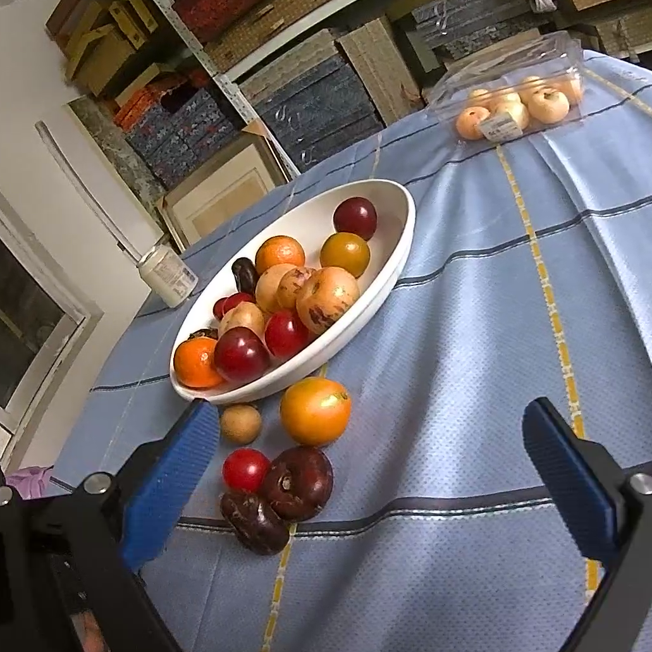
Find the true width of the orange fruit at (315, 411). 37mm.
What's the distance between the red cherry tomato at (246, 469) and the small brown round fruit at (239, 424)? 42mm.
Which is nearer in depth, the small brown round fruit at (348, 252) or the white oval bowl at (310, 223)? The small brown round fruit.
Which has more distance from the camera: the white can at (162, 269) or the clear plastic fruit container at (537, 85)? The white can.
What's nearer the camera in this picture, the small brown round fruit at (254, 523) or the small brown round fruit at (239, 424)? The small brown round fruit at (254, 523).
